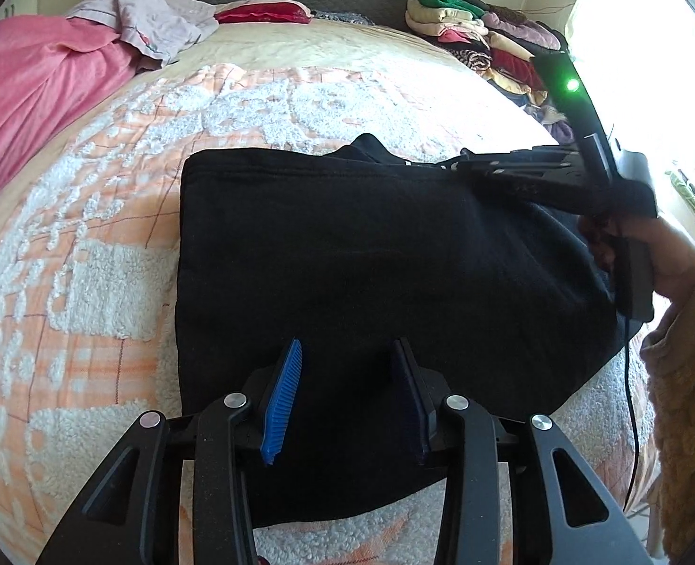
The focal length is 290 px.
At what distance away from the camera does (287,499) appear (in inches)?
3.74

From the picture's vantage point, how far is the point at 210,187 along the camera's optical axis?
161 millimetres

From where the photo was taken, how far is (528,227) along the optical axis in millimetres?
200

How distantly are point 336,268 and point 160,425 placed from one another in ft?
0.357

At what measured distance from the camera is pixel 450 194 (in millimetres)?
202

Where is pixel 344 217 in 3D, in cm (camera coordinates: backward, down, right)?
(-16.8, -3.8, -0.2)

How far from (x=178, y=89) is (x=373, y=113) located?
0.897 ft

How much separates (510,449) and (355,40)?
1.064 metres

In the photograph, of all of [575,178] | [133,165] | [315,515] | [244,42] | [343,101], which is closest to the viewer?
[315,515]

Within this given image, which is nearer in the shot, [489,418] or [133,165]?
[489,418]

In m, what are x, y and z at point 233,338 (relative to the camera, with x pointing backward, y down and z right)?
(-0.122, 0.025, -0.051)

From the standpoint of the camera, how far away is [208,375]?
0.365 feet

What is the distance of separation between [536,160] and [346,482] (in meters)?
0.265

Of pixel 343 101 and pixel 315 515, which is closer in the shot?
pixel 315 515

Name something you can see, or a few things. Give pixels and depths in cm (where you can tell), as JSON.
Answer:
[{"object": "stacked clothes", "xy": [477, 37]}, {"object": "black garment", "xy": [368, 278], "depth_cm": 14.8}]

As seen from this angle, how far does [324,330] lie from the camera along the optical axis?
0.131 meters

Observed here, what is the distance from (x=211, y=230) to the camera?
148mm

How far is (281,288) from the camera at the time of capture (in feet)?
0.455
